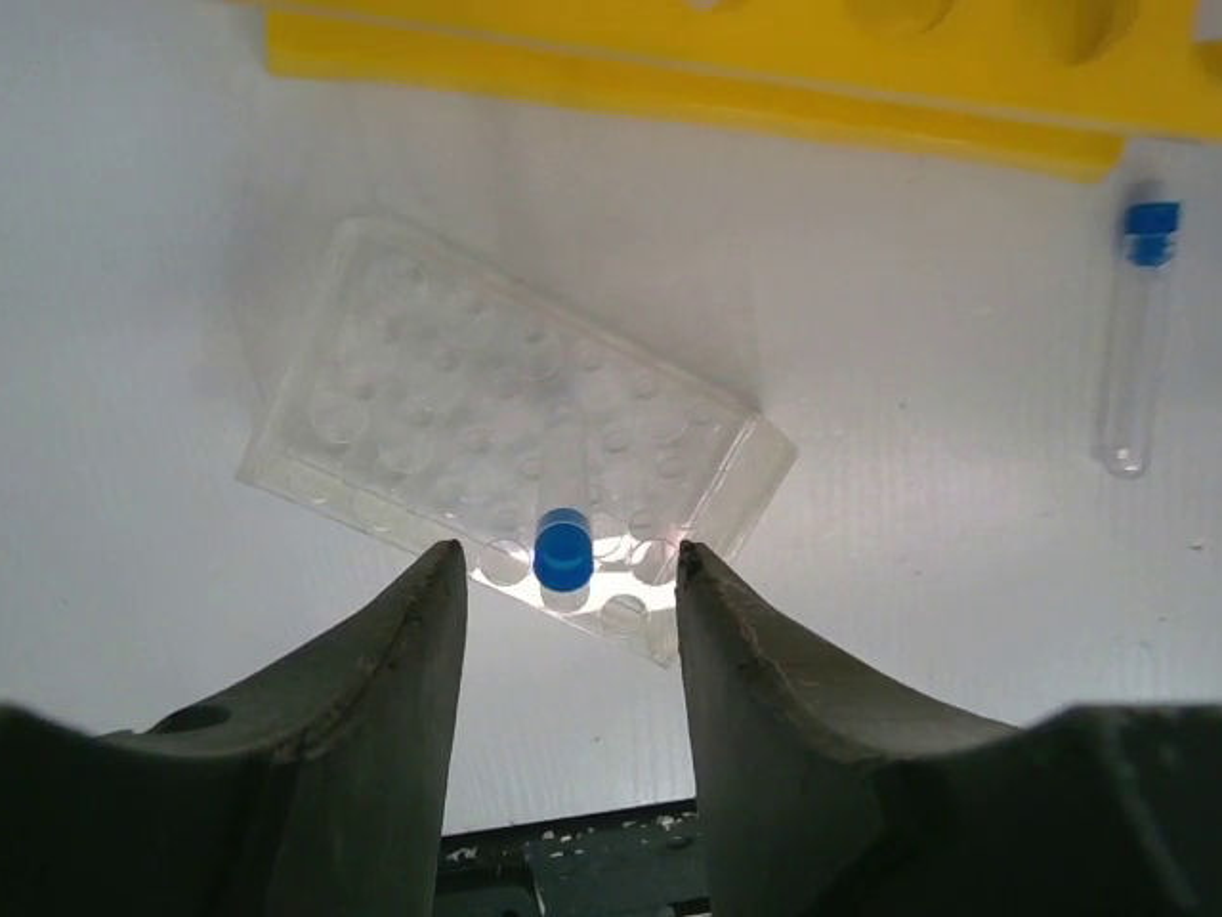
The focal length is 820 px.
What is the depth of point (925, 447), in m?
0.260
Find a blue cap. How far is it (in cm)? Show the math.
Position in the image: (1150, 218)
Edge pixels: (1152, 203), (1152, 266)
Size in the image = 266 − 203 = 63 px
Real size ≈ 1.8 cm
Distance = focal length × real size ÷ size in the image = 820 × 1.8 ÷ 63 = 23.4 cm
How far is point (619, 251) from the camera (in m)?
0.238
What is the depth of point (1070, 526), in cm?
27.0
